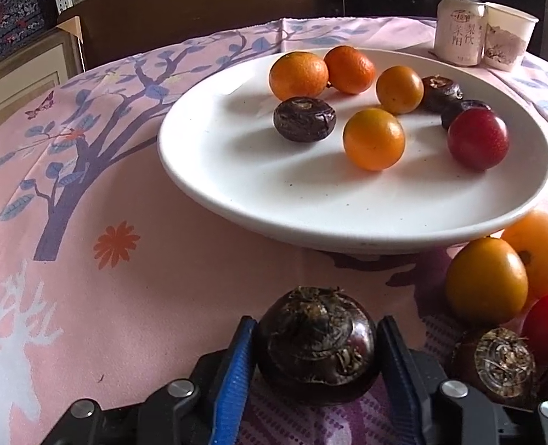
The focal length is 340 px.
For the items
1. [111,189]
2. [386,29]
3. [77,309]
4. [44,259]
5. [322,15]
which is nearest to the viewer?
[77,309]

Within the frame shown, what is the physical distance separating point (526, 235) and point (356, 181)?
0.318ft

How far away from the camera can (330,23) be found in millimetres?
477

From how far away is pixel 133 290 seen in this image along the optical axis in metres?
0.16

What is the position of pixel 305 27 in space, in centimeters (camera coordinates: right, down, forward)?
(4.0, -30.8, 46.7)

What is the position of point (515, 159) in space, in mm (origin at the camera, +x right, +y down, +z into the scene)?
(151, -43, 171)

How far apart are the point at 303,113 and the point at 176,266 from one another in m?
0.12

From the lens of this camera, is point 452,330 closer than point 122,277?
Yes

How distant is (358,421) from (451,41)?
0.41 m

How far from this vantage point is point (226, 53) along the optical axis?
0.40 metres

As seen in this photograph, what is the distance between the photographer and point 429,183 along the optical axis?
0.585 feet

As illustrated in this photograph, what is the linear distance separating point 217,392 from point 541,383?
114 millimetres

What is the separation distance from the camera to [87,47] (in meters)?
0.88

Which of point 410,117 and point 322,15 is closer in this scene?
point 410,117

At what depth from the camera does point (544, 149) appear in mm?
151

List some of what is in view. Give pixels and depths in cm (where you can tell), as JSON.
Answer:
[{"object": "dark water chestnut", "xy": [317, 342]}, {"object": "white plate", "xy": [277, 189], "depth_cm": 18.5}, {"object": "pink tablecloth", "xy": [113, 298], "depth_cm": 15.8}]

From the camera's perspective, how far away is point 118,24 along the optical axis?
87.5cm

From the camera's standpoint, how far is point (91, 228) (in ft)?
0.65
